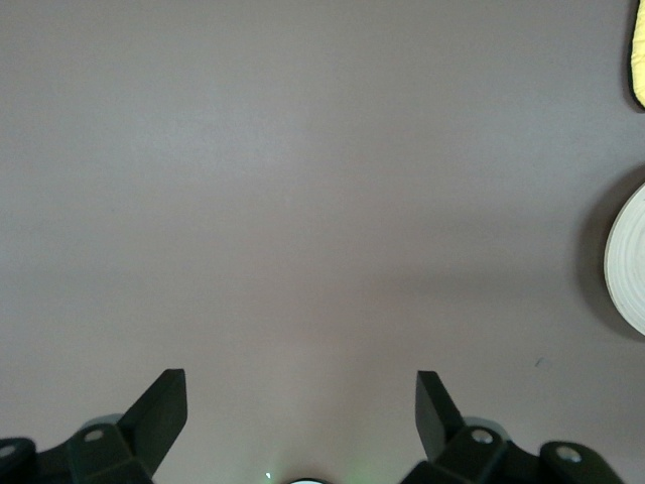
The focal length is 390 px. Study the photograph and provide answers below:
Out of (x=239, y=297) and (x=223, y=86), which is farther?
(x=239, y=297)

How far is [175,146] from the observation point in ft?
2.010

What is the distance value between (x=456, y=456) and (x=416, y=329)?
22.46 inches

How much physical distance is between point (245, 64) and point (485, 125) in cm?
37.3

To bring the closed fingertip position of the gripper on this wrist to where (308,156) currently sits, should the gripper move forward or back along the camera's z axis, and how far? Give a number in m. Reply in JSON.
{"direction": "forward", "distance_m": 0.441}

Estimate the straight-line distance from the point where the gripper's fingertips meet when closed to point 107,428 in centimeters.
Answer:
7.6

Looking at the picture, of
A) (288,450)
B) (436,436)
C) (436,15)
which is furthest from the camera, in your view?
(288,450)

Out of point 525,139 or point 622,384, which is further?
point 622,384

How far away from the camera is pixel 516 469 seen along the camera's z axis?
0.099 metres

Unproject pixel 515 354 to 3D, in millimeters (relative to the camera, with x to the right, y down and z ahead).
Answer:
(317, 180, 649)

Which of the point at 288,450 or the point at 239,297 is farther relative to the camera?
the point at 288,450

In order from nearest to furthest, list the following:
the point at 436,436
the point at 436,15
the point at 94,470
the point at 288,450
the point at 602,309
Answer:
the point at 94,470 → the point at 436,436 → the point at 436,15 → the point at 602,309 → the point at 288,450

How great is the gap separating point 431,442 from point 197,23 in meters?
0.642

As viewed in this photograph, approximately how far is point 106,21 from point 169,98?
0.143 meters

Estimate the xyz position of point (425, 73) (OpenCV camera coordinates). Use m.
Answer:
(0.148, -0.257, 0.576)

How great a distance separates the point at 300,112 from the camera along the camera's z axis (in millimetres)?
594

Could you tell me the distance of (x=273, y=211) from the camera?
624 millimetres

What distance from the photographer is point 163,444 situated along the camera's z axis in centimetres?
13.2

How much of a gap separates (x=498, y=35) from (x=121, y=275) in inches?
27.56

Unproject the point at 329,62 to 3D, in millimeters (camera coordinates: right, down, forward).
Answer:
(5, -274, 579)

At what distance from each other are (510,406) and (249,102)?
2.174 ft

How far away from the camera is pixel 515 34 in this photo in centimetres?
56.1

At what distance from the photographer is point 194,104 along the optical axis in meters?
0.600

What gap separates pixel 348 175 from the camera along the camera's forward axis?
608 millimetres

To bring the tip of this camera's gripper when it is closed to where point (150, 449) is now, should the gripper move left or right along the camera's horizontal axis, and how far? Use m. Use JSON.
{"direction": "left", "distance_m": 0.045}

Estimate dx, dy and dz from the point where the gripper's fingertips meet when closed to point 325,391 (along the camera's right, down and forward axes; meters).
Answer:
(0.009, 0.190, 0.513)

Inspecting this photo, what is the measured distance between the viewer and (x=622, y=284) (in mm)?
588
